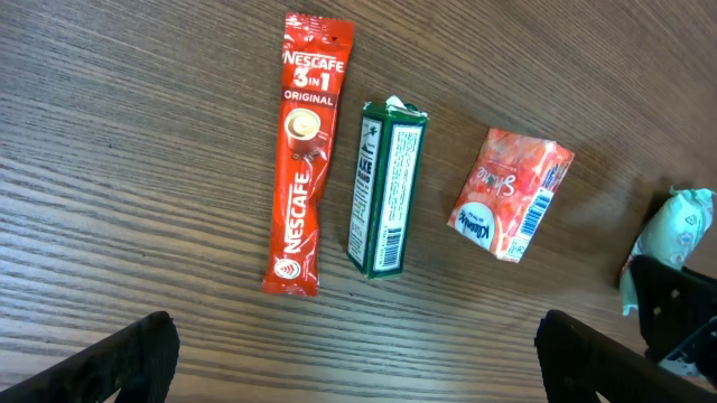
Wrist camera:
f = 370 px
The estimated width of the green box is 3.3 centimetres.
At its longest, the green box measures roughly 10.0 centimetres.
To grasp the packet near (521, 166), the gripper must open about 5.4 centimetres.
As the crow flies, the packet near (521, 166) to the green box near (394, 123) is 8.6 centimetres.
